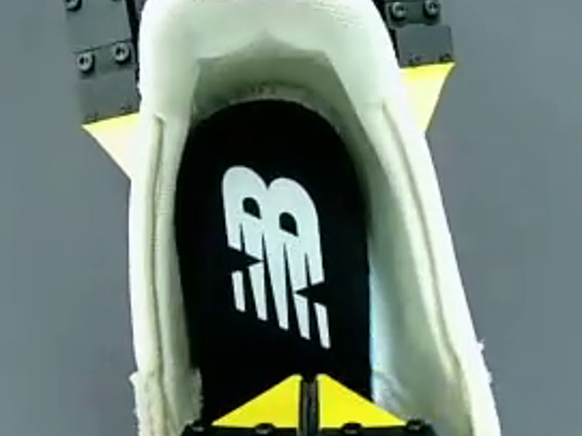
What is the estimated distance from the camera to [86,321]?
0.18 m

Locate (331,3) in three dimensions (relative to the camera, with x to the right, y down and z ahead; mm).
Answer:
(7, -37, 71)

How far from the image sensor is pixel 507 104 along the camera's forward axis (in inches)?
7.00

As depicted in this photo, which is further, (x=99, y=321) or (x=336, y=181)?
(x=99, y=321)

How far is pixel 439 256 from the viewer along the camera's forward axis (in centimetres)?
9.3

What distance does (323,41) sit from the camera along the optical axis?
8.0cm

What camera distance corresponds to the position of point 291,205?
139mm

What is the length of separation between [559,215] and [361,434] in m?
0.15

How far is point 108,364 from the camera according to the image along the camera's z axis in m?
0.17

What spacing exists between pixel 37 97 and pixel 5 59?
3.4cm

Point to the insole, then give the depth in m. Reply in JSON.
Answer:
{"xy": [280, 243], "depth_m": 0.139}

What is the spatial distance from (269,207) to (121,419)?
11.9 cm

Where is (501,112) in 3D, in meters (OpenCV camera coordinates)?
(0.091, -0.046, 0.178)

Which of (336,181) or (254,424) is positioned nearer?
(254,424)

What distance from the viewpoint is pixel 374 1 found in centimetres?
13.5

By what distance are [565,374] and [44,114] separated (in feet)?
0.88

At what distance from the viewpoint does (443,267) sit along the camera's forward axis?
9.4cm

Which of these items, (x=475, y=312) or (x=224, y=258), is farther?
(x=475, y=312)
